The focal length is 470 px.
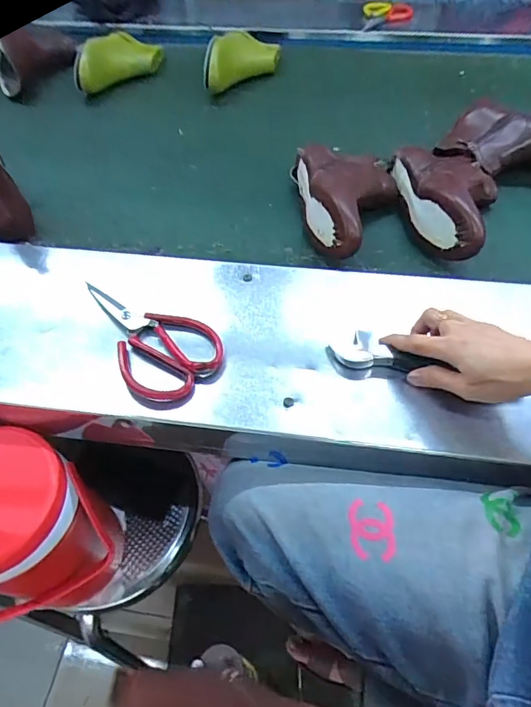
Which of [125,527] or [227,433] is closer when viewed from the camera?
[227,433]

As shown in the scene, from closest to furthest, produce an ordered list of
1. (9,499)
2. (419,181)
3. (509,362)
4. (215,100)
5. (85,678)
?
(509,362), (9,499), (419,181), (215,100), (85,678)

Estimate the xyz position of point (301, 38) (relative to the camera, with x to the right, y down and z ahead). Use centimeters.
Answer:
(7.7, -66.9, 100.0)

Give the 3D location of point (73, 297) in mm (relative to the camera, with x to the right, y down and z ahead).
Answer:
(-226, -66, 555)

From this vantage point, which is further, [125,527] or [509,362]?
[125,527]

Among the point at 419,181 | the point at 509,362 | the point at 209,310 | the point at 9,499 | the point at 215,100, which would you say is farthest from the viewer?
the point at 215,100

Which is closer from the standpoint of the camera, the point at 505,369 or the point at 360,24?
the point at 505,369

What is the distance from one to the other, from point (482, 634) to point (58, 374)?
1.478 ft

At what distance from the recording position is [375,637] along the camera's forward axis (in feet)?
1.302

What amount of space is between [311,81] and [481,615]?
1063 mm

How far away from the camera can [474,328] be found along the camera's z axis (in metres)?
0.432

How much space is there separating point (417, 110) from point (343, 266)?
2.638 ft

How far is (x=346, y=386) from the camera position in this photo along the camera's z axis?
47.5cm

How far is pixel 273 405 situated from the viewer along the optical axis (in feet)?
1.531

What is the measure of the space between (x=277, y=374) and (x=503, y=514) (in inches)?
9.46

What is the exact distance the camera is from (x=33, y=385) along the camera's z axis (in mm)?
483

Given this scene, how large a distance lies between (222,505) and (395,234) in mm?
448

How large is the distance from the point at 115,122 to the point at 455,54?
75.9cm

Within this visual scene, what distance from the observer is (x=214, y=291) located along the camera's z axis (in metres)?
0.553

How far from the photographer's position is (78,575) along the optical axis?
0.544 meters

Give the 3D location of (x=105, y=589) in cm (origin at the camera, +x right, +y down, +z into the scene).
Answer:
(-21.0, 31.0, 61.8)

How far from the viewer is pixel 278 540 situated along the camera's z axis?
438mm

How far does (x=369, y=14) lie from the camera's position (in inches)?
41.56
